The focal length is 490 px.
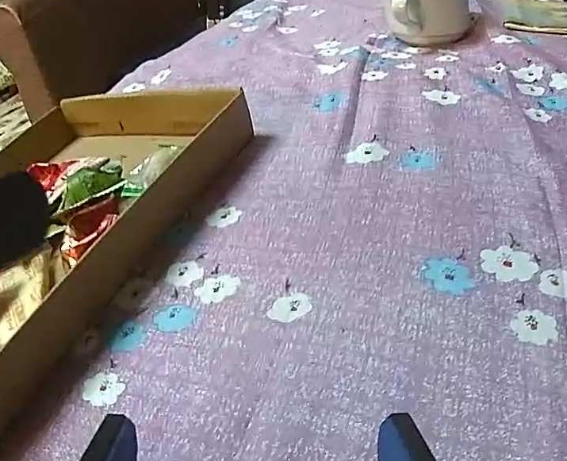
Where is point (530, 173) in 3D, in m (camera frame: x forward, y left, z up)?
(0.243, -0.135, 0.035)

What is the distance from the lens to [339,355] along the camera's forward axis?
0.18 m

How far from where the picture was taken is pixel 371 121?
31.4 cm

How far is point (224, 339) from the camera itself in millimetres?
200

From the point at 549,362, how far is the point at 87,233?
225mm

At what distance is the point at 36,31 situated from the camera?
3.791 feet

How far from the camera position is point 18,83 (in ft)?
4.20

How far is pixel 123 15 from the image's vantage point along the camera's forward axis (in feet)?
4.61

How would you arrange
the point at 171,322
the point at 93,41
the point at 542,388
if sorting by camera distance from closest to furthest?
the point at 542,388 → the point at 171,322 → the point at 93,41

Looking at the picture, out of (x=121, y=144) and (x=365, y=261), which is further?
(x=121, y=144)

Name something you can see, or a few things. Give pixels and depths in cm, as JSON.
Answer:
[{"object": "purple flowered tablecloth", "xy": [498, 175], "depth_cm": 24.7}]

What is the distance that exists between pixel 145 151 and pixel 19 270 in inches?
5.48

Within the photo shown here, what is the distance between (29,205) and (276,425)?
11.3 centimetres

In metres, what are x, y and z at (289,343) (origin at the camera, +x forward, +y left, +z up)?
(0.191, -0.002, -0.045)

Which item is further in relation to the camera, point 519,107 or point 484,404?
point 519,107

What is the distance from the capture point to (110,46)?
1.39m

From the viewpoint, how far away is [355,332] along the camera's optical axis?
18.8 centimetres

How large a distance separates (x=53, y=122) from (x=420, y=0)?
339 millimetres
